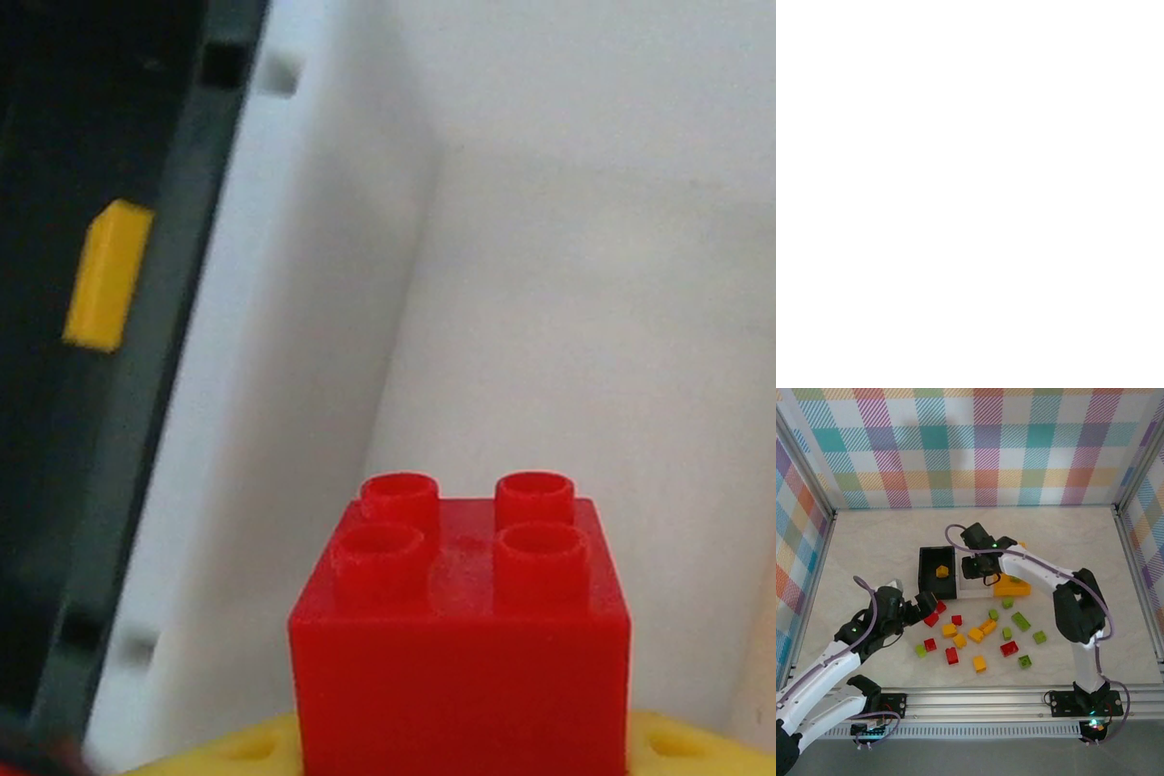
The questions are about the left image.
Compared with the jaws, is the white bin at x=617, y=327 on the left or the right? right
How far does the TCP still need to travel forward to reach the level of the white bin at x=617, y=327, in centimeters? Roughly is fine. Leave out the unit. 11
